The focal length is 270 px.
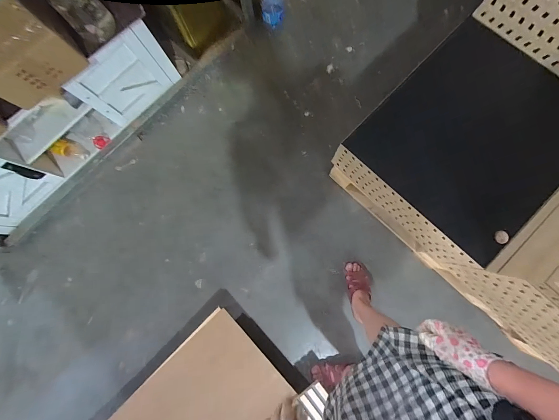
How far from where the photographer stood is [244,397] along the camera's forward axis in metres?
0.98

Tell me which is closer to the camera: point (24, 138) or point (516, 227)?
point (516, 227)

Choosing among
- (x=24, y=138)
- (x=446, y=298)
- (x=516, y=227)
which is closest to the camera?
(x=516, y=227)

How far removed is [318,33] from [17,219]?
4.708 ft

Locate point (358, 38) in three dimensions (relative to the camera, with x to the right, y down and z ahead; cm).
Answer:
(34.9, -75.9, 118.8)

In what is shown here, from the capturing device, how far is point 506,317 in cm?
84.5

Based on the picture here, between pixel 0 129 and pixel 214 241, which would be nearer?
pixel 0 129

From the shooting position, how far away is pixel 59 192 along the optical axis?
1083mm

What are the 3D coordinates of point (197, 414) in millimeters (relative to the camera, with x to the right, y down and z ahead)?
(-294, 731, 959)

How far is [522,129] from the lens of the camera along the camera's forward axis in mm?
791

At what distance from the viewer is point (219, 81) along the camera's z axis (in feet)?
3.91

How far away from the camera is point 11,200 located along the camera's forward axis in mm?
968

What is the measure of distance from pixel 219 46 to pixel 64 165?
2.614 feet

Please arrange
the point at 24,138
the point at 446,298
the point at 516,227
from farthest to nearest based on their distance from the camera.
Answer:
the point at 446,298 > the point at 24,138 > the point at 516,227

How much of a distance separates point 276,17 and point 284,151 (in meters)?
0.57

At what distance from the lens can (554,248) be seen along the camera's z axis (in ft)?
1.93

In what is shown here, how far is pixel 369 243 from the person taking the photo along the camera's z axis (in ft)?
3.62

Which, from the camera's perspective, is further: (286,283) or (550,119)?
(286,283)

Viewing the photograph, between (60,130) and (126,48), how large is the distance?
399 millimetres

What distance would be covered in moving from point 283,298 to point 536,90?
1064mm

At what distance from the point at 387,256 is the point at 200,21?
1.22 meters

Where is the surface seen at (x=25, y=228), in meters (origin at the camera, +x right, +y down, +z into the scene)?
(-1.015, 0.075, 1.072)

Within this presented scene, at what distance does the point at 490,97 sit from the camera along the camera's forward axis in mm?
791
